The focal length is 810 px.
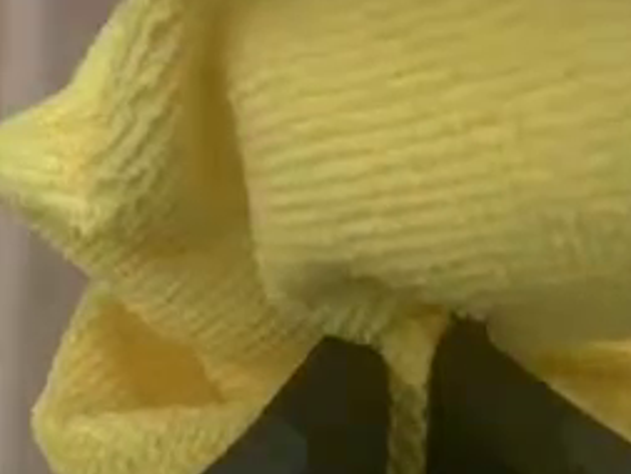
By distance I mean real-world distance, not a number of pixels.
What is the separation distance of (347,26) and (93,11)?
10.48 inches

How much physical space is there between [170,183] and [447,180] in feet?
0.10

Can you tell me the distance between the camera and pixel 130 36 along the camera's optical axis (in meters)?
0.09

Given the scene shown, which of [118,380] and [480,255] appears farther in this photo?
[118,380]

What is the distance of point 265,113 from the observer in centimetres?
8.5

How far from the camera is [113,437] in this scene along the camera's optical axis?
10.8 cm

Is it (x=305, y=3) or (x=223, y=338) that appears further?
(x=223, y=338)

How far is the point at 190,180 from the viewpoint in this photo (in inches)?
3.65

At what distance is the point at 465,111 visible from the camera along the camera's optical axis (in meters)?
0.08

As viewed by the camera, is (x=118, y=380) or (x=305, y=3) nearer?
(x=305, y=3)

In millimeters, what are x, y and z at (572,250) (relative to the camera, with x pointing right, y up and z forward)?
(25, -1, 81)

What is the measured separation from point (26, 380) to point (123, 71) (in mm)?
169

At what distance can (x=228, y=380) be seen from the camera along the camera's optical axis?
0.342 feet

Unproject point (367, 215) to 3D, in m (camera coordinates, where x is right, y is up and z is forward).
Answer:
(0.005, 0.002, 0.083)

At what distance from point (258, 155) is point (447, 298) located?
0.082 ft

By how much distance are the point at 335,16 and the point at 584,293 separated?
0.04m

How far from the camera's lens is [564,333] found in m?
0.09

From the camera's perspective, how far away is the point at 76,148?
9.7cm

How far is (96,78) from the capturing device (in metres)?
0.09

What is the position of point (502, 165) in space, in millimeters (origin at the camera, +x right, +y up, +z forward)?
(18, 7, 80)

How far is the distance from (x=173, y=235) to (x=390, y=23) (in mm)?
36
